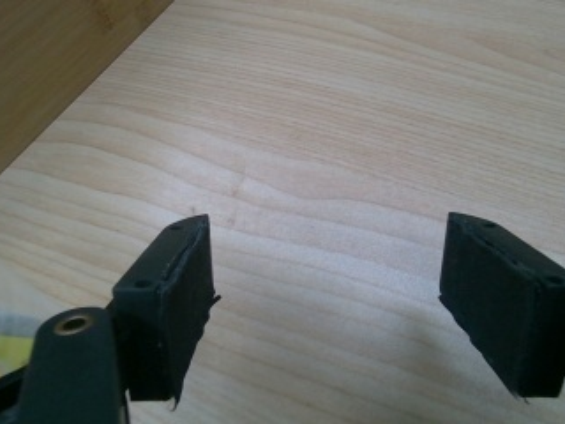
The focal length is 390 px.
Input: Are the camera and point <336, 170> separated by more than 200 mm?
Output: no
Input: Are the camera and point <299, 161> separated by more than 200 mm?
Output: no
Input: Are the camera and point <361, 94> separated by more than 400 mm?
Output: no
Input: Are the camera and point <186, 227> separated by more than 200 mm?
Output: no
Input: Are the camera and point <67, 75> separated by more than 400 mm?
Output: no
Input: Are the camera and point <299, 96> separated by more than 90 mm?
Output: yes
